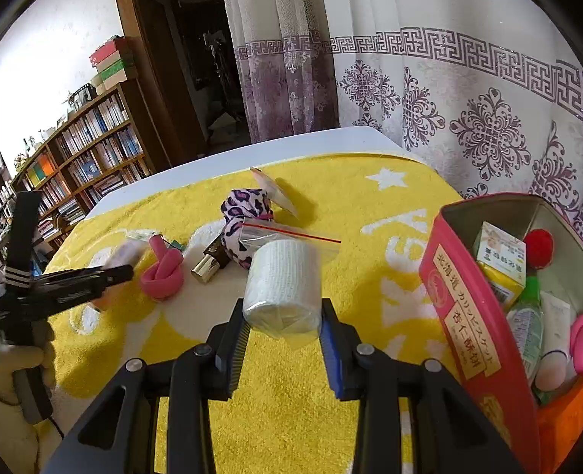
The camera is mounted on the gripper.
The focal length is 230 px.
From this vantage point, how far off is the red tin at x=466, y=301? In meters, please.
Answer: 0.104 m
From this vantage point, how far off is the packet at x=125, y=250? In meters, please.
Answer: 0.218 m
From this vantage point, how far off is the white roll at x=283, y=283? In meters, please.
Answer: 0.098 m
From this vantage point, how far off is pixel x=299, y=421? In meters, please.
Answer: 0.106 m
From this vantage point, how far off is pixel x=472, y=301? In meters, please.
Answer: 0.098 m
From this vantage point, how far off is pixel x=361, y=165? In meters, please.
Answer: 0.324 m
